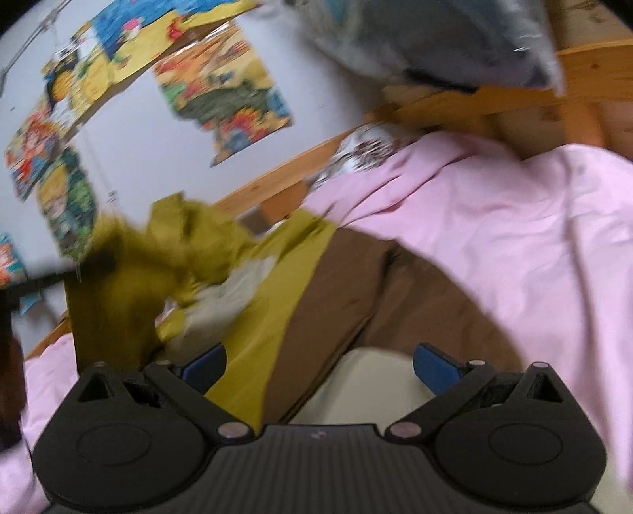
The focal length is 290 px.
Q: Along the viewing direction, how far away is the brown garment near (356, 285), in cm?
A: About 30.8 cm.
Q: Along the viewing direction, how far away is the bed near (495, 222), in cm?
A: About 24.9 cm.
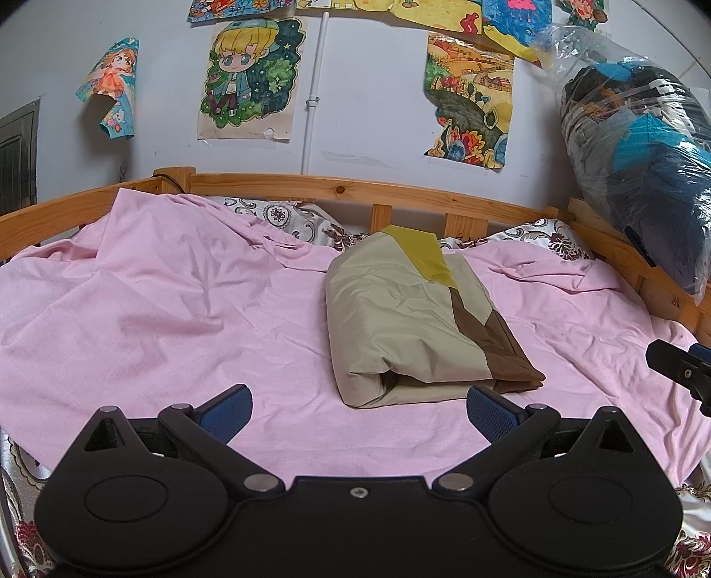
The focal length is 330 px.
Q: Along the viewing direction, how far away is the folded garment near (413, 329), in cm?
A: About 35.1 cm.
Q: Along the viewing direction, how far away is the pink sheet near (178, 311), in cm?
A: About 35.0 cm.
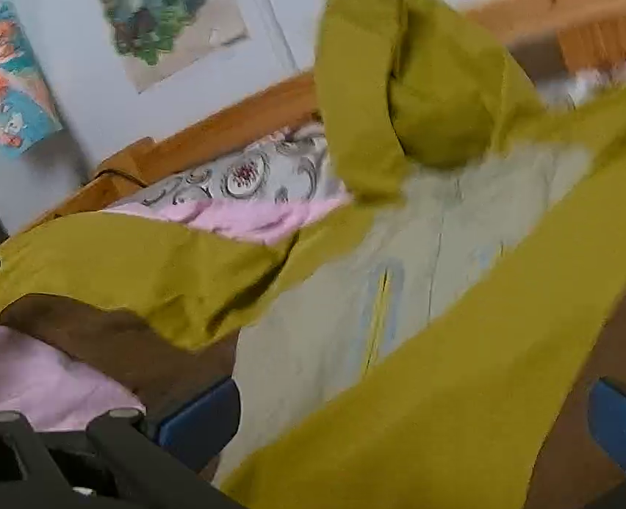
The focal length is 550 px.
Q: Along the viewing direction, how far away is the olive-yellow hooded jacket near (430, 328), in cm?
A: About 34.9 cm.
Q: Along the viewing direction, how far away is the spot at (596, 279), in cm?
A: About 29.1 cm.
